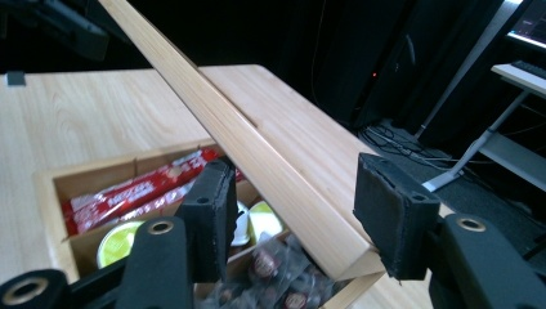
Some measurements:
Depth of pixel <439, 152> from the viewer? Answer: 2.016 metres or so.
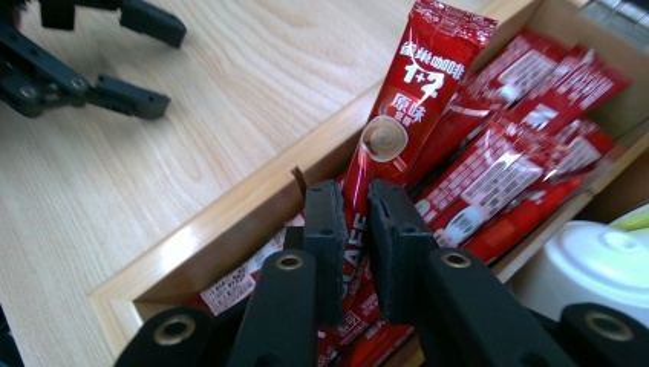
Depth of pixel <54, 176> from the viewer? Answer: 0.214 metres or so.
